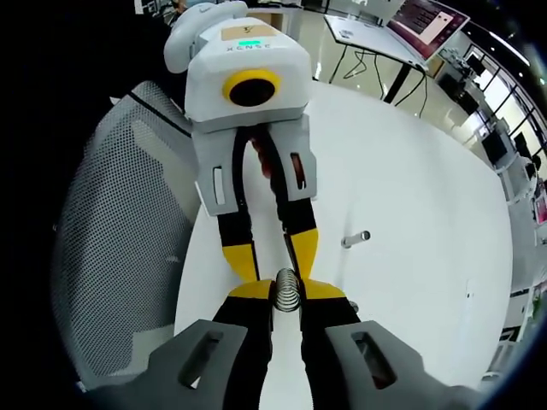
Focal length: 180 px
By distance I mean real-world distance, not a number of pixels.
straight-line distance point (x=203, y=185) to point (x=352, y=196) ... 23 cm.
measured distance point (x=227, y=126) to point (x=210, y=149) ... 2 cm.
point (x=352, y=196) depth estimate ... 27 cm.
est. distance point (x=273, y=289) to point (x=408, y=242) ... 26 cm.
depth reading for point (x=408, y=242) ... 24 cm.
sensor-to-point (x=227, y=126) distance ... 11 cm.
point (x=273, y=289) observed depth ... 10 cm.
